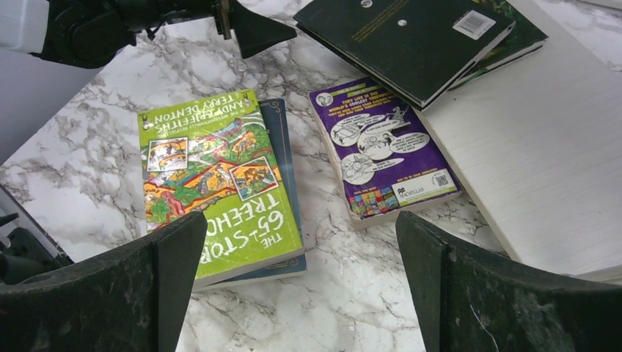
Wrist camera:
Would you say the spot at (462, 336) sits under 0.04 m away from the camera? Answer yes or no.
No
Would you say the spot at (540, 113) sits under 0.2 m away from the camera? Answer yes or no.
No
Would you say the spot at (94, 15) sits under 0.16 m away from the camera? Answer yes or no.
No
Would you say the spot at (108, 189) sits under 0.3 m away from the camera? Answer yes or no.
No
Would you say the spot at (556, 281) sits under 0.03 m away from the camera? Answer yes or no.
No
